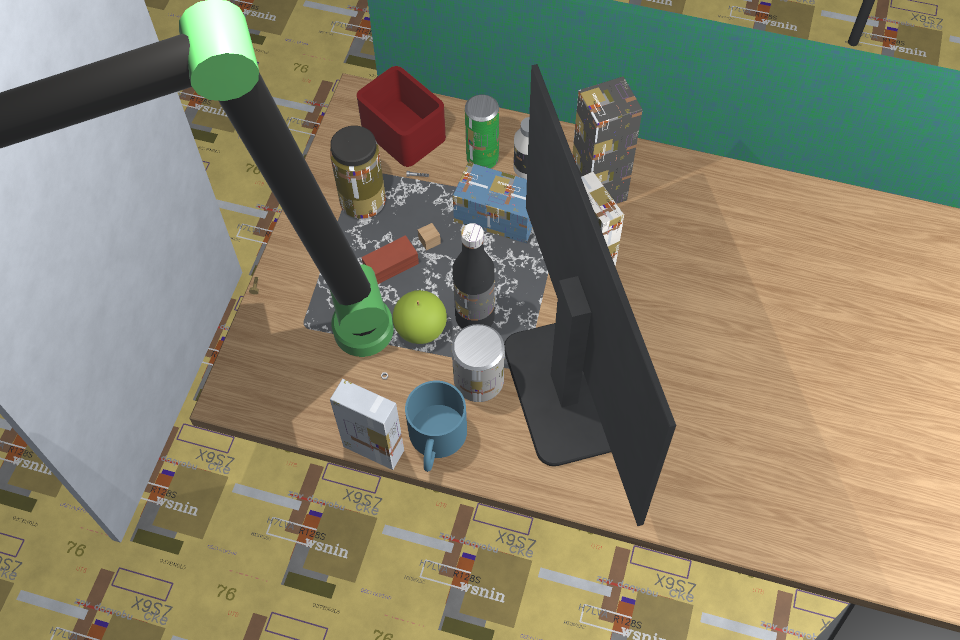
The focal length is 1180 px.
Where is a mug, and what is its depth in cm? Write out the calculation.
Position in the image: (436, 418)
Edge pixels: (430, 381), (443, 457)
Size in the image = sqrt((443 - 430)^2 + (457 - 381)^2) = 77 px
Actual size: about 10.9 cm
Distance = focal length * actual size / size in the image = 1180 * 10.9 / 77 = 167.0 cm
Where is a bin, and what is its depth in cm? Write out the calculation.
Position in the image: (404, 112)
Edge pixels: (372, 80), (433, 148)
Size in the image = sqrt((433 - 372)^2 + (148 - 80)^2) = 91 px
Actual size: about 14.9 cm
Distance = focal length * actual size / size in the image = 1180 * 14.9 / 91 = 193.2 cm
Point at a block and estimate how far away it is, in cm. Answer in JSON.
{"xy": [429, 236], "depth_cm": 183.3}
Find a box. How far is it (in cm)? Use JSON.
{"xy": [368, 424], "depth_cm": 156.1}
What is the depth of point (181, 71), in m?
1.18
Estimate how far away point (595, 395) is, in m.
1.58
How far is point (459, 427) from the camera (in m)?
1.63
